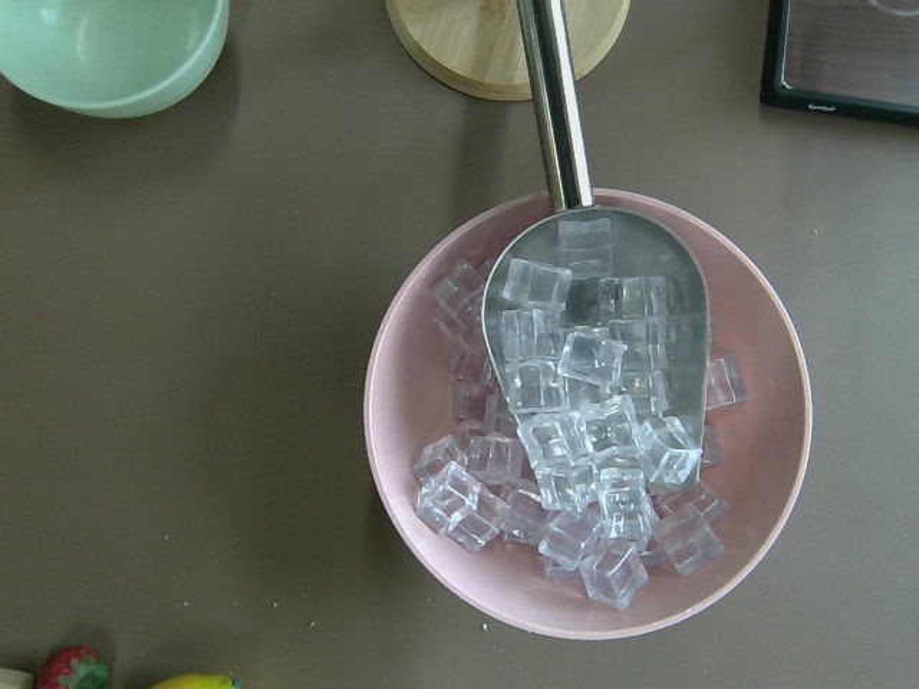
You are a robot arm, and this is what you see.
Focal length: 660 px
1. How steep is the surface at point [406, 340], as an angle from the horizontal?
73 degrees
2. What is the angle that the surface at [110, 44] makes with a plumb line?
84 degrees
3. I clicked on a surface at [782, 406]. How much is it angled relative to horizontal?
80 degrees
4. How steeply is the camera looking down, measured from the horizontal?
86 degrees
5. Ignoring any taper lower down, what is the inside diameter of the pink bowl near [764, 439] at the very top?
191mm
